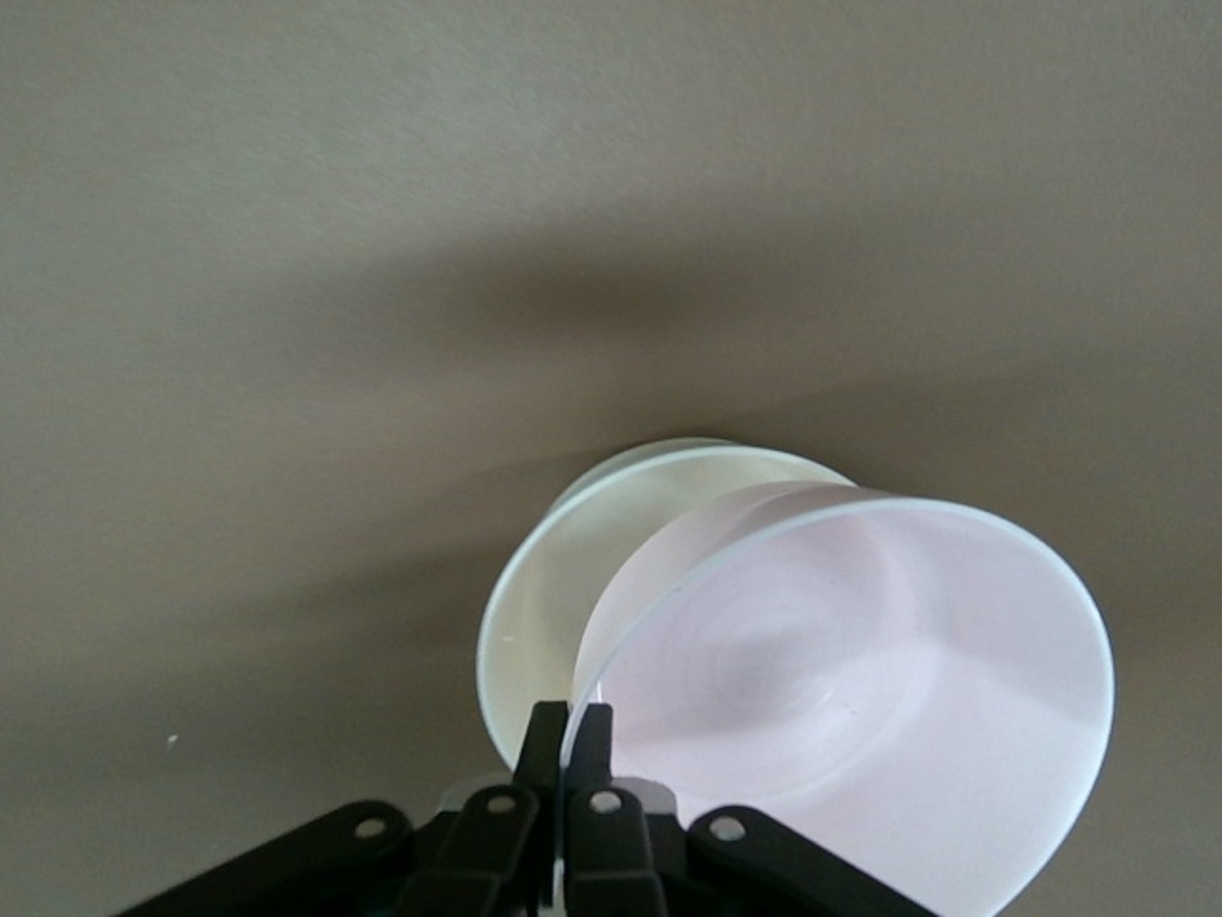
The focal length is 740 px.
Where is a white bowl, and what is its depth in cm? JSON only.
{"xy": [575, 572], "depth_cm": 22.7}
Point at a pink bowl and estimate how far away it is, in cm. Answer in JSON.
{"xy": [858, 679], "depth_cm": 21.0}
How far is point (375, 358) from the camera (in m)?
0.203
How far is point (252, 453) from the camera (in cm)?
20.9
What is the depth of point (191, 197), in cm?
18.5
